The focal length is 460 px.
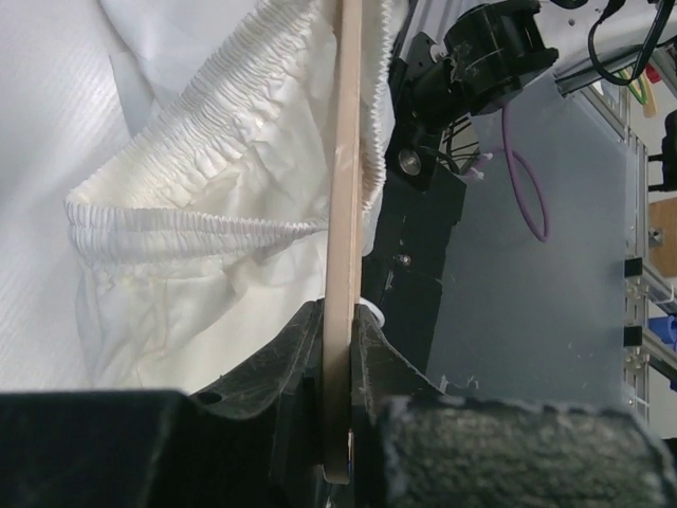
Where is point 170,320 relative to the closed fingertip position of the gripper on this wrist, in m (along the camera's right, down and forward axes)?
(-0.103, 0.022, 0.134)

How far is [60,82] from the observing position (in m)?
0.315

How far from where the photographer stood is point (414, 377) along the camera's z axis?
0.278ft

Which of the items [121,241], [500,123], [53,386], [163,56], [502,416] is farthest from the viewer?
[500,123]

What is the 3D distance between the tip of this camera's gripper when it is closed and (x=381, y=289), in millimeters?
282

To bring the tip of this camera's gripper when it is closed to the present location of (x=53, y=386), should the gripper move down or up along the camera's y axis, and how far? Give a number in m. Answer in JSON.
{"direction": "down", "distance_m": 0.061}

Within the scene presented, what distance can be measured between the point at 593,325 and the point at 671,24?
38.3cm

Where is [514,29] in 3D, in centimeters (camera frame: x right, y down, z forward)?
(15.3, -19.5, 39.1)

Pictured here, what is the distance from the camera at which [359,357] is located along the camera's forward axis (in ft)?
0.314

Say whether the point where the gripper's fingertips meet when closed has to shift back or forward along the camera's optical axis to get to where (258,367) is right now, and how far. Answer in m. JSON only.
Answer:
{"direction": "back", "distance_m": 0.060}

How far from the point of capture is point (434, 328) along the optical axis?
45.5 cm

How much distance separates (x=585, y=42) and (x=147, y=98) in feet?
1.242

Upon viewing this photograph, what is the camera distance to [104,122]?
0.325 metres

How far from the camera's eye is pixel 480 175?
0.553m

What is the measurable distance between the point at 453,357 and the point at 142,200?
13.04 inches

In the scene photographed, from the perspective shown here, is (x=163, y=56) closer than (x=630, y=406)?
Yes

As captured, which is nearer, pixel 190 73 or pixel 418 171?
pixel 190 73

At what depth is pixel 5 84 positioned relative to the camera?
11.68 inches

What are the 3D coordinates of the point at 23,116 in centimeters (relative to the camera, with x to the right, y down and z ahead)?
(-20.1, -8.7, 29.8)

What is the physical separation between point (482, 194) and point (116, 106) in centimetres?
40.1

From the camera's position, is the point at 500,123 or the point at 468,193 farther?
the point at 500,123

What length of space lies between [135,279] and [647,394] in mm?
762

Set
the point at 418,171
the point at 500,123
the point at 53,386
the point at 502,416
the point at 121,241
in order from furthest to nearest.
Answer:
the point at 500,123 > the point at 418,171 > the point at 53,386 > the point at 121,241 > the point at 502,416

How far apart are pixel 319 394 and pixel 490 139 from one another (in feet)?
1.831

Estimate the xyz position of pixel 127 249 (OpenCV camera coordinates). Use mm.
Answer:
(-110, -2, 243)

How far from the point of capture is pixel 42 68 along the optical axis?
1.019 ft

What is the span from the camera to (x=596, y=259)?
67.9 cm
